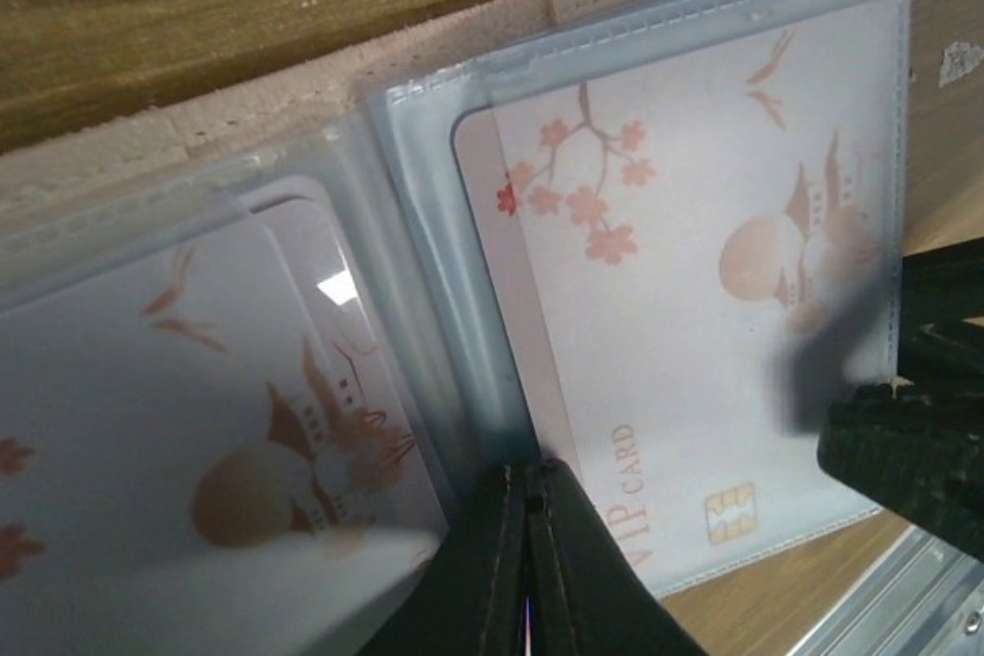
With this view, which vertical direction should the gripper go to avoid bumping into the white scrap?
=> down
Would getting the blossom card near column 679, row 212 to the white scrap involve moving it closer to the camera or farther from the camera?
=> farther
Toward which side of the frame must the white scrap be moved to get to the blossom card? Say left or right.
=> left
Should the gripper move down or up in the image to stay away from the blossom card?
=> down
